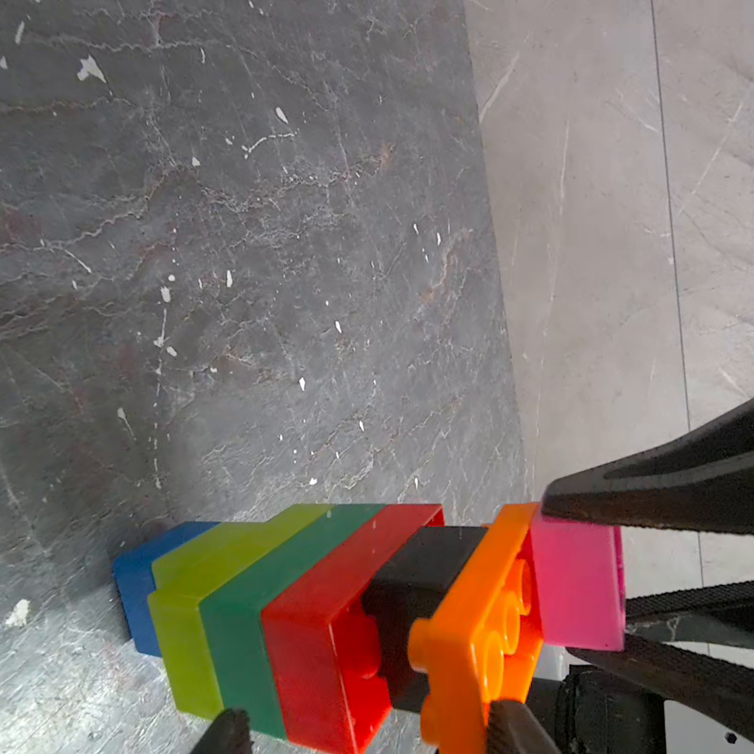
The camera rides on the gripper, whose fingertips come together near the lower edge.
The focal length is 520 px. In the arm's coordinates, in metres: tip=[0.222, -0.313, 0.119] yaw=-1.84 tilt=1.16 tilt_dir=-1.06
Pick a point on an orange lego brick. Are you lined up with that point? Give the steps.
Orange lego brick: pixel (475, 649)
Going straight down, the gripper lands at: (47, 682)
Gap right in the picture ≈ 0.005 m
Gap up in the picture ≈ 0.016 m
Picture right, in the arm's axes = (cos(yaw), sin(yaw)) = (cos(-1.84), sin(-1.84)) = (-0.266, -0.964)
Picture up, in the arm's axes = (-sin(yaw), cos(yaw)) = (0.964, -0.266)
Move = gap right × picture right + gap up × picture up = 0.005 × (-0.266, -0.964) + 0.016 × (0.964, -0.266) = (0.014, -0.009) m
Target = tip + move = (0.222, -0.313) + (0.014, -0.009) = (0.236, -0.322) m
Distance to move = √(0.014² + (-0.009)²) = 0.017 m
Lined up (within 0.02 m)? 0.017 < 0.02, so yes
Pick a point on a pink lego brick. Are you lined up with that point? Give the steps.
Pink lego brick: pixel (579, 552)
Going straight down, the gripper lands at: (47, 682)
Gap right in the picture ≈ 0.046 m
Gap up in the picture ≈ 0.032 m
Picture right, in the arm's axes = (cos(yaw), sin(yaw)) = (cos(-1.84), sin(-1.84)) = (-0.266, -0.964)
Picture up, in the arm's axes = (-sin(yaw), cos(yaw)) = (0.964, -0.266)
Move = gap right × picture right + gap up × picture up = 0.046 × (-0.266, -0.964) + 0.032 × (0.964, -0.266) = (0.019, -0.053) m
Target = tip + move = (0.222, -0.313) + (0.019, -0.053) = (0.241, -0.366) m
Distance to move = √(0.019² + (-0.053)²) = 0.056 m
Lined up (within 0.02 m)? 0.056 ≥ 0.02, so no
